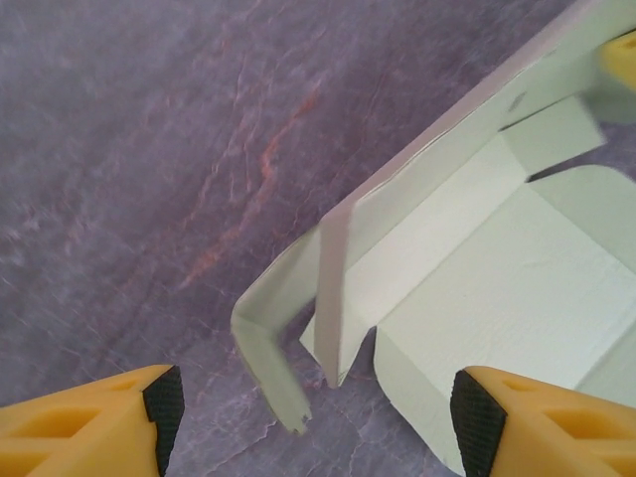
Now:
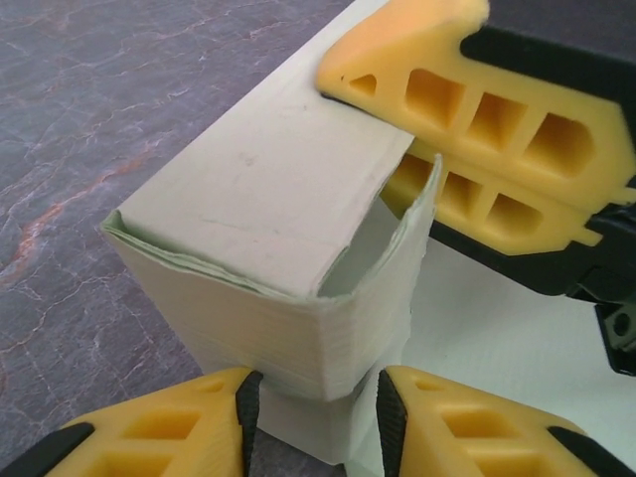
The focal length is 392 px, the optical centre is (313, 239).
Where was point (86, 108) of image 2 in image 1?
[257, 58]
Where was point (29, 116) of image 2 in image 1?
[221, 72]
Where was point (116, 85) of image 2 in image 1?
[270, 33]
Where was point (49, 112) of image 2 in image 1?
[233, 66]
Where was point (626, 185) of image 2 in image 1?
out of view
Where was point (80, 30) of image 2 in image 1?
out of view
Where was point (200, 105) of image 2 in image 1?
[339, 44]
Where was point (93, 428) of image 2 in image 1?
on the gripper
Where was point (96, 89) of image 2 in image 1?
[257, 39]
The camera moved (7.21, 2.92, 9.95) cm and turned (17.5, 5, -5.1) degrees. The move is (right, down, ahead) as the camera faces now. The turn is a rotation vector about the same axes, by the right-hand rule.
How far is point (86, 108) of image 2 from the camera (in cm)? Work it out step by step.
Same point in image 1: (257, 58)
Lens distortion: small
With the camera's turn undone = (257, 58) rotated by (-17.5, -5, 5.1) degrees = (238, 182)
Parallax in x = 238 - 86 = 152 px
Pixels from centre = 238 - 313 = -75 px
Depth = (focal length * move right - pixels from centre * move ahead) / parallax = (392 * 7.21 - (-75) * 9.95) / 152 = (2826.32 - (-746.25)) / 152 = 3572.57 / 152 = 23.5 cm
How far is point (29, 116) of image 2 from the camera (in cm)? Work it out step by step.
Same point in image 1: (221, 72)
Lens distortion: small
With the camera's turn undone = (221, 72) rotated by (-17.5, -5, 5.1) degrees = (202, 190)
Parallax in x = 202 - 29 = 173 px
Pixels from centre = 202 - 313 = -111 px
Depth = (focal length * move right - pixels from centre * move ahead) / parallax = (392 * 7.21 - (-111) * 9.95) / 173 = (2826.32 - (-1104.45)) / 173 = 3930.77 / 173 = 22.7 cm
